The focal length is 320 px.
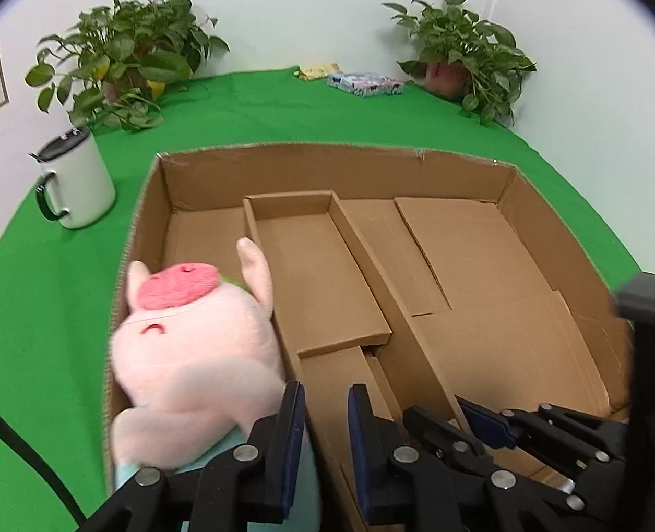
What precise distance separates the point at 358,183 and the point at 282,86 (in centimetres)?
52.5

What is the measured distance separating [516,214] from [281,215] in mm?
314

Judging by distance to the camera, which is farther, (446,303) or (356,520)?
(446,303)

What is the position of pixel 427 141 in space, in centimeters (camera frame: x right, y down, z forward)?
(19.5, -25.0, 57.6)

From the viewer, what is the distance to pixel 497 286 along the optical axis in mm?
308

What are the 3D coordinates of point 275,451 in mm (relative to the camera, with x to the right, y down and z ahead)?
(-14, 49, 74)

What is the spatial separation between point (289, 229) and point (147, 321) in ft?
0.493

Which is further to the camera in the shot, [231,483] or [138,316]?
[138,316]

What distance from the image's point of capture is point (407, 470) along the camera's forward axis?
0.213 ft

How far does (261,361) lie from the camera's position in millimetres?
129

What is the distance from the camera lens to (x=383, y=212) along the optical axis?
364mm

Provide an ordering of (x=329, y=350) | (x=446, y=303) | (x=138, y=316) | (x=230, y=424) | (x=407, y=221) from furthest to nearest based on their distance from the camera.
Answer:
(x=407, y=221) > (x=446, y=303) > (x=329, y=350) > (x=138, y=316) > (x=230, y=424)

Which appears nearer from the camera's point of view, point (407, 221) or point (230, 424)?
point (230, 424)

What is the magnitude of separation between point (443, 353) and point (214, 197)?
0.273 metres

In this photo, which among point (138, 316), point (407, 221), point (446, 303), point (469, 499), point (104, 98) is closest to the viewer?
point (469, 499)

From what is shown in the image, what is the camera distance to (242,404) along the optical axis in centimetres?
11.0

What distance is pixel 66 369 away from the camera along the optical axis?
19.7 centimetres

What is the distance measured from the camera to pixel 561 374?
9.01 inches

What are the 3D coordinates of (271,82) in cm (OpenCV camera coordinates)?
(-14.4, -49.1, 73.9)

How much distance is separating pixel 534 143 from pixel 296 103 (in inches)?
26.00

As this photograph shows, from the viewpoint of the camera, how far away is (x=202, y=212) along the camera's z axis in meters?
0.331

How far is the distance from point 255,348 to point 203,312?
29mm

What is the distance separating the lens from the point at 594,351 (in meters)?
0.251
